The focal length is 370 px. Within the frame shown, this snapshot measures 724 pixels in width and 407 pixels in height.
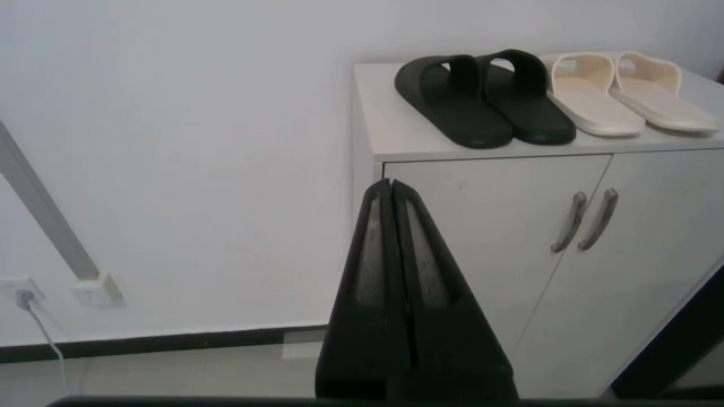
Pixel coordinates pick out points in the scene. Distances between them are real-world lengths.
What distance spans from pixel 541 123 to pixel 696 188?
19.5 cm

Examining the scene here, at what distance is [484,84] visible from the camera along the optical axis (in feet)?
1.204

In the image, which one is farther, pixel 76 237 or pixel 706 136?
pixel 76 237

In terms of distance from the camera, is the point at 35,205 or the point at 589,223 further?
the point at 35,205

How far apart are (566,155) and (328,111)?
319mm

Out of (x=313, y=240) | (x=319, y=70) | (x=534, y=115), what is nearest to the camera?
(x=534, y=115)

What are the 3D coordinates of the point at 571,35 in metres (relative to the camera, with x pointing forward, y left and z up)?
(0.510, -0.298, 0.239)

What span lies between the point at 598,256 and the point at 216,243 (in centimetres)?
57.5

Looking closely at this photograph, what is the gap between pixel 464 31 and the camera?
1.604 ft

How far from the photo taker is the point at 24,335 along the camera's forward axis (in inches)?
29.15

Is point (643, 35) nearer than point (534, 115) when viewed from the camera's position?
No

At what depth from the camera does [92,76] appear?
1.531 ft

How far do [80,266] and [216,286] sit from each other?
228 mm

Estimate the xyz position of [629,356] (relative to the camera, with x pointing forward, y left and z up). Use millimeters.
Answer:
(570, -427, -238)

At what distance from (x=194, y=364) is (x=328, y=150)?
58.1 centimetres

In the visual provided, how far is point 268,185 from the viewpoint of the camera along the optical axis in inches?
23.25

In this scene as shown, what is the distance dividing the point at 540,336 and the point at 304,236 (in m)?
0.404

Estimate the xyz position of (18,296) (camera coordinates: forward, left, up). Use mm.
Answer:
(668, 625, -168)

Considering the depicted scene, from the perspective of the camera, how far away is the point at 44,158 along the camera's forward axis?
524mm

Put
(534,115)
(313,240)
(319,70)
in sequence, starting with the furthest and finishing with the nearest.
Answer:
(313,240), (319,70), (534,115)

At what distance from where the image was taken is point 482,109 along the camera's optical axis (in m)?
0.344

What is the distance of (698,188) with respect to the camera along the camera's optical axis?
1.204 feet

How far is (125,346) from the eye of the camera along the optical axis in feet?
2.567
